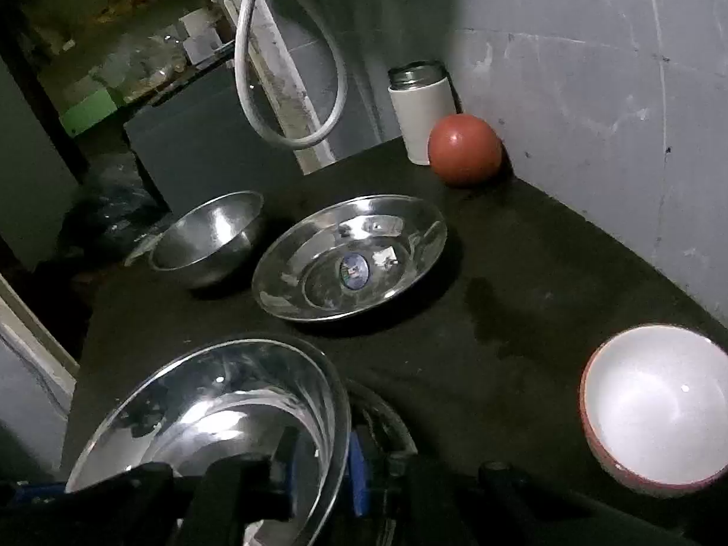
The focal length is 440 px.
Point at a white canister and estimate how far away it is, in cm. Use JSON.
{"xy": [420, 87], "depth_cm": 38.6}
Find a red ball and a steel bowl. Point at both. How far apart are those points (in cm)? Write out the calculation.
Red ball: pixel (465, 151), depth ≈ 35.3 cm
Steel bowl: pixel (357, 252), depth ≈ 36.7 cm
Offset across the image ≈ 13.5 cm
Depth offset = 36.7 − 35.3 = 1.4 cm
Total distance = √(offset across the image² + depth offset²) = √(13.5² + 1.4²) = 13.6 cm
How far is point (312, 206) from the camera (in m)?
0.47
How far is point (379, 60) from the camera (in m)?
0.55
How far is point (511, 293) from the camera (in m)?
0.27
